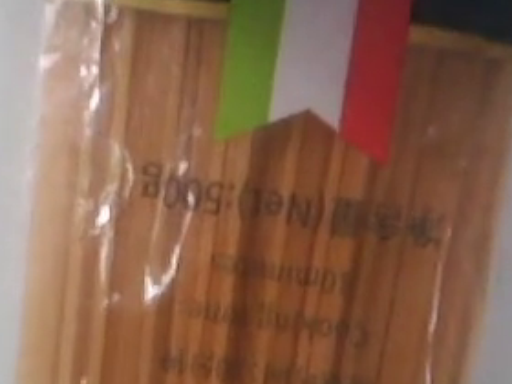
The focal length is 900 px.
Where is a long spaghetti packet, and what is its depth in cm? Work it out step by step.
Pixel: (295, 39)
Edge pixels: (32, 249), (483, 296)
Size in the image = √((483 − 32)² + (296 − 249)²) = 453 px
Actual size ≈ 8.0 cm
Distance = focal length × actual size ÷ size in the image = 900 × 8.0 ÷ 453 = 15.9 cm
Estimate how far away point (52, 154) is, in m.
0.158
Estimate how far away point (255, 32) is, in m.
0.148
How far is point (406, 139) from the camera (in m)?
0.149
